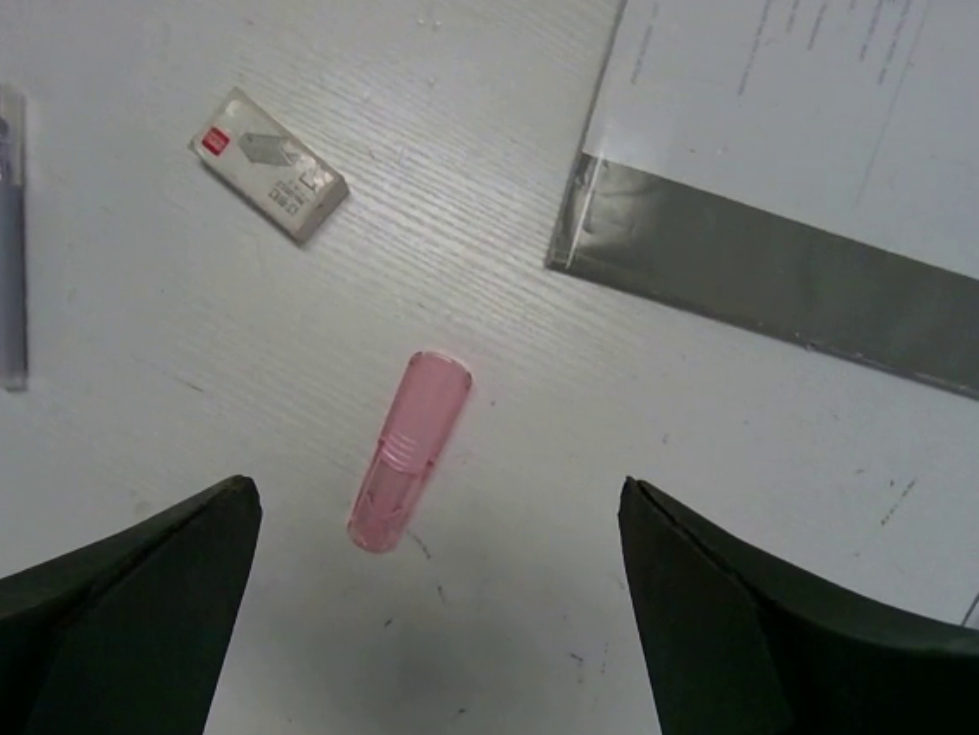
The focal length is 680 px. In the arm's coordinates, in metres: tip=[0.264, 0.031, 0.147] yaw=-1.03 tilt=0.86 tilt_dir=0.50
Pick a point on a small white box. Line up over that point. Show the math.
Small white box: pixel (245, 144)
Where the gripper would land: (436, 450)
Gap right in the picture ≈ -0.075 m
Gap up in the picture ≈ 0.118 m
Picture right, in the arm's axes = (cos(yaw), sin(yaw)) = (cos(-1.03), sin(-1.03)) = (0.515, -0.857)
Picture up, in the arm's axes = (-sin(yaw), cos(yaw)) = (0.857, 0.515)
Move = gap right × picture right + gap up × picture up = -0.075 × (0.515, -0.857) + 0.118 × (0.857, 0.515) = (0.063, 0.125) m
New position = tip + move = (0.264, 0.031) + (0.063, 0.125) = (0.327, 0.156) m
Distance to move = √(0.063² + 0.125²) = 0.140 m
Lined up before the move (within 0.02 m)? 0.140 ≥ 0.02, so no
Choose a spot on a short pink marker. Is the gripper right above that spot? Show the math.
Short pink marker: pixel (434, 390)
Where the gripper would land: (436, 450)
Gap right in the picture ≈ -0.001 m
Gap up in the picture ≈ 0.024 m
Picture right, in the arm's axes = (cos(yaw), sin(yaw)) = (cos(-1.03), sin(-1.03)) = (0.515, -0.857)
Picture up, in the arm's axes = (-sin(yaw), cos(yaw)) = (0.857, 0.515)
Move = gap right × picture right + gap up × picture up = -0.001 × (0.515, -0.857) + 0.024 × (0.857, 0.515) = (0.020, 0.013) m
New position = tip + move = (0.264, 0.031) + (0.020, 0.013) = (0.284, 0.044) m
Distance to move = √(0.020² + 0.013²) = 0.024 m
Lined up (within 0.02 m)? 0.024 ≥ 0.02, so no
